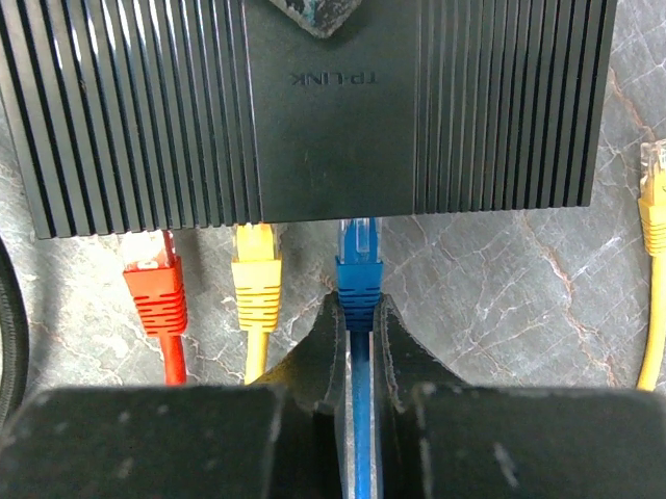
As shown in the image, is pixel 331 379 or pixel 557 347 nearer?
pixel 331 379

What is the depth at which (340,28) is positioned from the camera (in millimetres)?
102

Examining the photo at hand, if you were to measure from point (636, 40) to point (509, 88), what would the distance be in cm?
6.6

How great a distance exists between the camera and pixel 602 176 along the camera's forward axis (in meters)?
0.150

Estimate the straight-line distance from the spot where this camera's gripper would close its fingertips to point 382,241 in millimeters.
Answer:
21

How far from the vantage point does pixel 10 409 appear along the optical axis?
0.146m

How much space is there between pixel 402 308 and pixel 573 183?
0.070 m

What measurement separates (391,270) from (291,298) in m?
0.035

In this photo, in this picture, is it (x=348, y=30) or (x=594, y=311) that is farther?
(x=594, y=311)

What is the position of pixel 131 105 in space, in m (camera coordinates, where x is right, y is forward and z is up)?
(-0.044, 0.102, 0.032)

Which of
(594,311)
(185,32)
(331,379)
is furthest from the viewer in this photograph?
(594,311)

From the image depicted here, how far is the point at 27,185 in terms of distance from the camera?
106mm

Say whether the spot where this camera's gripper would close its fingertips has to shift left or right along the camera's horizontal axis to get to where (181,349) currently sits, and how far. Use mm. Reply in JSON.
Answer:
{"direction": "left", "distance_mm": 56}

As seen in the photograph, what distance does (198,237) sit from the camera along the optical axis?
141mm

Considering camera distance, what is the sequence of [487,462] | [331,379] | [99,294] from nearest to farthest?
[487,462]
[331,379]
[99,294]

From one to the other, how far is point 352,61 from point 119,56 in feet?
0.165

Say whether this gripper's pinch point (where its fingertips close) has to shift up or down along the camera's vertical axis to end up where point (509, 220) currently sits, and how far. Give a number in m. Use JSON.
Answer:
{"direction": "up", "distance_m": 0.028}

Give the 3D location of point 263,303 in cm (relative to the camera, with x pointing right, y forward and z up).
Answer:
(-2.0, 13.4, -1.6)

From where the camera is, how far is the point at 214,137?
0.106 meters

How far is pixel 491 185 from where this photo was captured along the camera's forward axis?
11.7cm

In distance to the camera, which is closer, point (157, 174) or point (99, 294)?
point (157, 174)

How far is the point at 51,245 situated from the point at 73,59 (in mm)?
61

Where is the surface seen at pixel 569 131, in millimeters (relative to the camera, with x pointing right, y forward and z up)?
(62, 113, 31)

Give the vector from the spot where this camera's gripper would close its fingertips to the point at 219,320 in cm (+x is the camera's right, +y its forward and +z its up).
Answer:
(-4.8, 0.2, -0.6)

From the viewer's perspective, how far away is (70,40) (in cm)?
9.7

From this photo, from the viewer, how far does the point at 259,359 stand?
0.143 m

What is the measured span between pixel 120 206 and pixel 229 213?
0.025 metres
